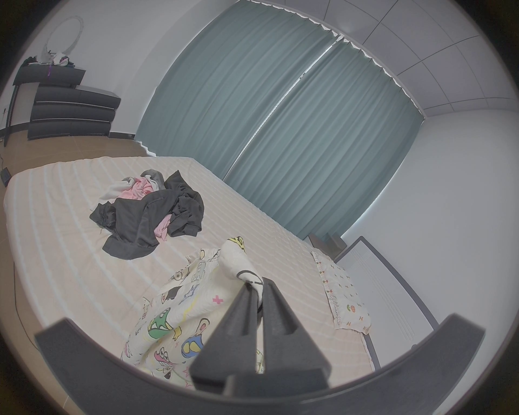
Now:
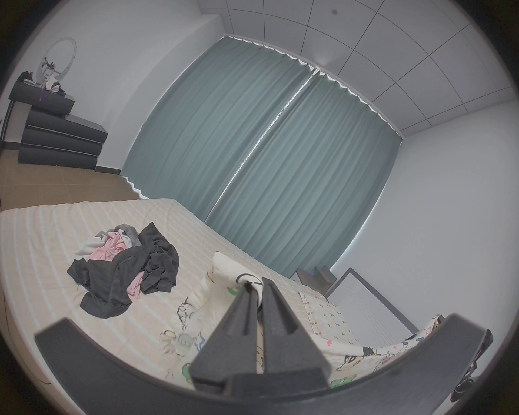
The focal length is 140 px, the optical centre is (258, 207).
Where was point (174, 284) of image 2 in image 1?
[200, 229]
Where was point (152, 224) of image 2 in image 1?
[177, 172]
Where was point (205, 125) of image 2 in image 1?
[223, 86]
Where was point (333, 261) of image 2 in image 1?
[345, 228]
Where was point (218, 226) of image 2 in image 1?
[236, 184]
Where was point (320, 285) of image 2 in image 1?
[330, 250]
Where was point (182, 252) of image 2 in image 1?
[205, 203]
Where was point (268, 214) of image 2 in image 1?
[285, 176]
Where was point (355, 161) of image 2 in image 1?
[375, 132]
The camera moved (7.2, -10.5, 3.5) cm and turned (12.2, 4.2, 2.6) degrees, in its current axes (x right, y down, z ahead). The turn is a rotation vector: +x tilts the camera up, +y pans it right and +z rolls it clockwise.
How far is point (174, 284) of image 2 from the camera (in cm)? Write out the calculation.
Match in image 1: (200, 229)
Lens distortion: too large to triangulate
Estimated depth ≈ 52.2 cm
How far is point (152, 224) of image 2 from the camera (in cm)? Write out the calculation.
Match in image 1: (177, 172)
Lens distortion: too large to triangulate
Estimated depth ≈ 58.6 cm
